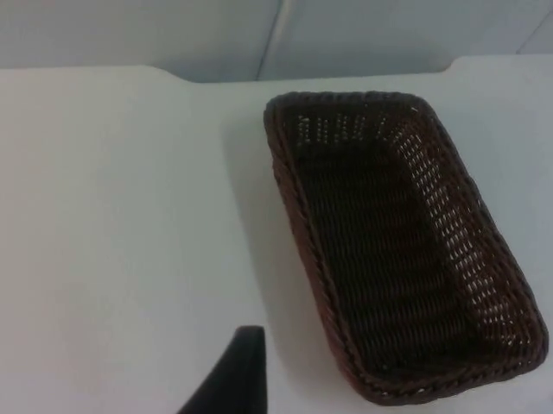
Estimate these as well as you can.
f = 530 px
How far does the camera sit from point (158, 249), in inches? around 18.7 inches
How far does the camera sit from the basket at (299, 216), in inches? around 17.6 inches
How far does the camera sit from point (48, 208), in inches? around 18.4 inches
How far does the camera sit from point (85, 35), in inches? around 21.0 inches
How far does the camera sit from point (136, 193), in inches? around 19.6 inches
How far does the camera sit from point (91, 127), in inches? around 20.7 inches
